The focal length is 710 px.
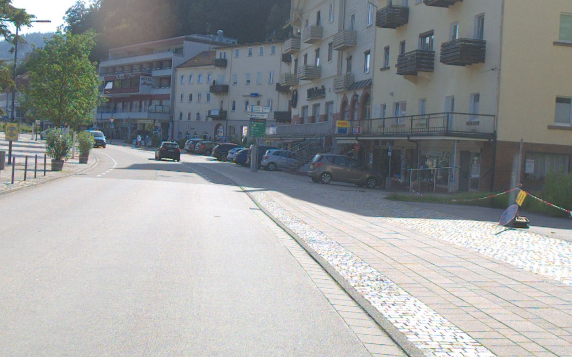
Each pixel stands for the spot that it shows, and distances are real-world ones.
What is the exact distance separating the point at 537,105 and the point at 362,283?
90.4 feet

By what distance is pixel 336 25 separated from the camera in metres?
58.1

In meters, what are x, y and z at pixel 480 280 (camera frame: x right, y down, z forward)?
(2.44, 1.22, 9.19)

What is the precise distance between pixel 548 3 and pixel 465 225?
67.7 ft

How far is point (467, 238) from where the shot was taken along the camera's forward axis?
1425 centimetres

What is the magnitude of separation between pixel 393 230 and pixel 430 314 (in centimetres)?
835

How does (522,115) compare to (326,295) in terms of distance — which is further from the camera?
(522,115)

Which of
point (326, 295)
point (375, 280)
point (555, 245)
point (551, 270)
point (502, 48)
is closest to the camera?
point (326, 295)

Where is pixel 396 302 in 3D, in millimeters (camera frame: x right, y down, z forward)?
(1178, 1263, 7774)

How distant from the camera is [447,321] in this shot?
6964mm

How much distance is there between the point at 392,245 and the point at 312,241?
142cm

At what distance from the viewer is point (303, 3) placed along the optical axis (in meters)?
69.0

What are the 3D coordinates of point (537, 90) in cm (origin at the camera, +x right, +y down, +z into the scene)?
(1169, -393, 3384)

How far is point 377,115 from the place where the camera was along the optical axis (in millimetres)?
48449

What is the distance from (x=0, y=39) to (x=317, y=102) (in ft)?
128

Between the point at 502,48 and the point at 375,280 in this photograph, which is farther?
the point at 502,48

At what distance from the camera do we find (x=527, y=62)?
3363cm

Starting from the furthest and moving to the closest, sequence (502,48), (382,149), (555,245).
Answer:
(382,149), (502,48), (555,245)

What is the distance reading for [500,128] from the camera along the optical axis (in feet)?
109

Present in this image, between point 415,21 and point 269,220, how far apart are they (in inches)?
1126

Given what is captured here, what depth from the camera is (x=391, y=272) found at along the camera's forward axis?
976 centimetres

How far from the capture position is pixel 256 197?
25.3 metres

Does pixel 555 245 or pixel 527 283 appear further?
pixel 555 245
